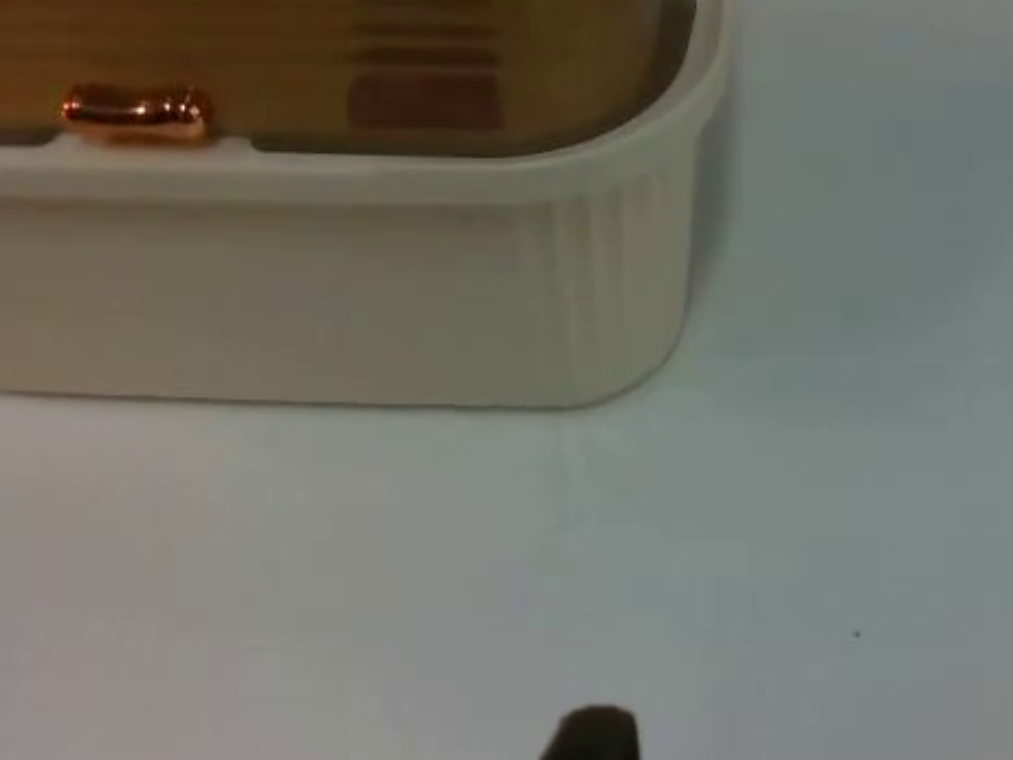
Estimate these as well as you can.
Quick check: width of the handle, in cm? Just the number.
1.5
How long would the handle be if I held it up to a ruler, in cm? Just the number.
4.4
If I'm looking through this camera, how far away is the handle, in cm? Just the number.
39.5
